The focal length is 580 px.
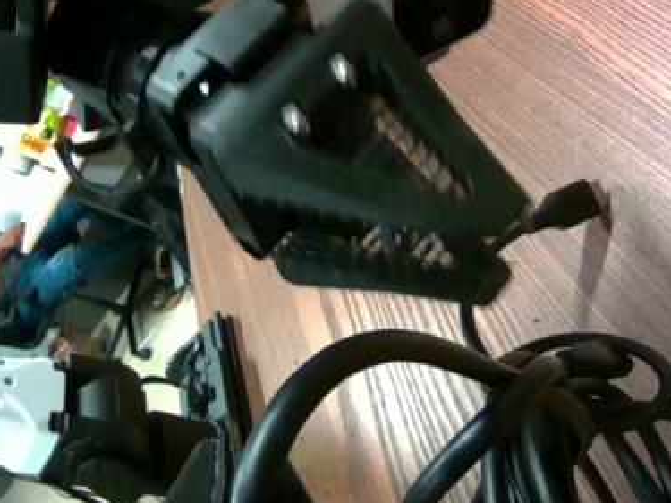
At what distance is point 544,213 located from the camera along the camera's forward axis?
13.09 inches

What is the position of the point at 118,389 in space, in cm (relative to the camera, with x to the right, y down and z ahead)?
(-15.1, 9.7, 38.8)

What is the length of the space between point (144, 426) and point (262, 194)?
0.289 meters

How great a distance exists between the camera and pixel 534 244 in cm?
34.6

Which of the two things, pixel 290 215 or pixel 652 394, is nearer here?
pixel 290 215

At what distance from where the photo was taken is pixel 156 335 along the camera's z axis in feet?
8.476

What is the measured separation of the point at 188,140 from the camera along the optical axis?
0.585 feet

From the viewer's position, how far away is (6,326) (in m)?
2.383

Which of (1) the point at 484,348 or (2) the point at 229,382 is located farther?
(2) the point at 229,382

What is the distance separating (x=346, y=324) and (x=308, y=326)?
4.4 cm

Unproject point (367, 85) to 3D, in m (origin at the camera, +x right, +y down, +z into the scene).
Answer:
(0.009, -0.047, 0.169)

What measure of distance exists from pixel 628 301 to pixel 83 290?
260.9cm

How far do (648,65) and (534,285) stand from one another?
0.129 meters

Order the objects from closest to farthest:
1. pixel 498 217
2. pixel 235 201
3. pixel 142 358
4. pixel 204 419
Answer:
1. pixel 498 217
2. pixel 235 201
3. pixel 204 419
4. pixel 142 358

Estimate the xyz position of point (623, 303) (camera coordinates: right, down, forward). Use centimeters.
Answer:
(13.5, 2.5, 29.9)

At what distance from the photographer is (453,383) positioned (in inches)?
13.86

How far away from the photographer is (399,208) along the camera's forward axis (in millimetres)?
158

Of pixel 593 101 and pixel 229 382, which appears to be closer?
pixel 593 101

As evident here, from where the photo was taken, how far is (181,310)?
2.461 m

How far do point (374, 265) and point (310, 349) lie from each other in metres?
0.280

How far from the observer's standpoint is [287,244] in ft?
0.686

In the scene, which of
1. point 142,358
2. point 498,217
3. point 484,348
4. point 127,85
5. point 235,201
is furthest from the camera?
point 142,358
